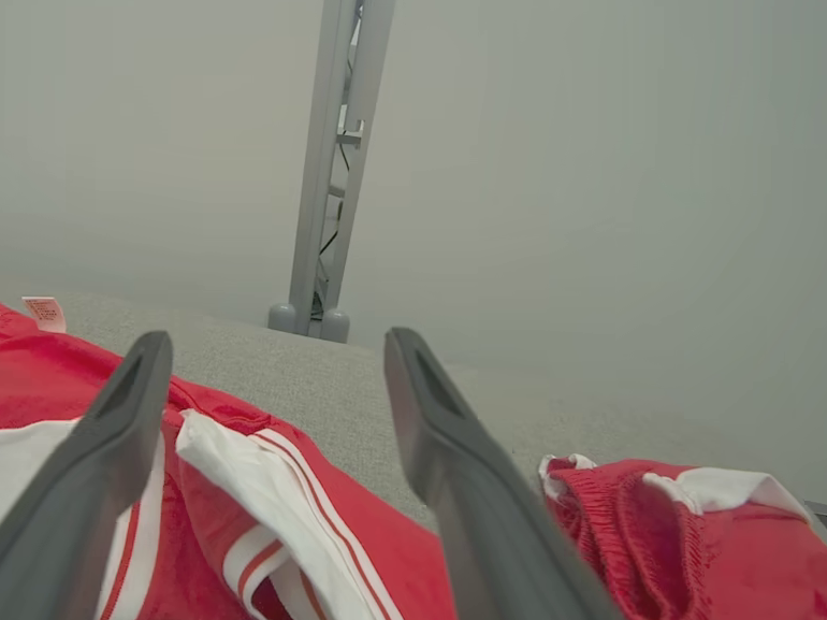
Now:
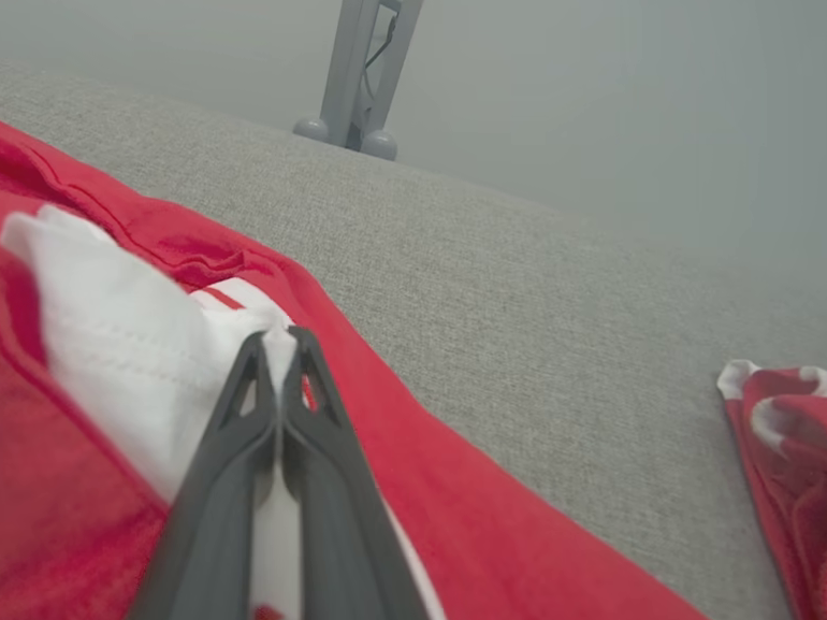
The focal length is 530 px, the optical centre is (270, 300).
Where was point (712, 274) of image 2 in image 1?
[549, 402]
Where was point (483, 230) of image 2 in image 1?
hidden
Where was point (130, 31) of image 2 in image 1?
[142, 250]
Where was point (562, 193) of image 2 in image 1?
[480, 343]
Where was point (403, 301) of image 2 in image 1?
[347, 438]
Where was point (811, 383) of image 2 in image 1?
[573, 462]
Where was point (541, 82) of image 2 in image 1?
[446, 266]
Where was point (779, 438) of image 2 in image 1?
[556, 495]
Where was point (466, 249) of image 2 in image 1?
[386, 402]
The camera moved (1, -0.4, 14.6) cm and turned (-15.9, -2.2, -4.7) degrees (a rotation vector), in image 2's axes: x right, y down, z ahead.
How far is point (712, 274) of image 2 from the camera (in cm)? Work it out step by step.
Match in image 1: (549, 402)
Lens distortion: too large to triangulate
Depth by eye ≈ 24.9 cm
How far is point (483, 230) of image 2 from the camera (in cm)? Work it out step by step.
Match in image 1: hidden, so can't triangulate
Depth by eye ≈ 24.3 cm
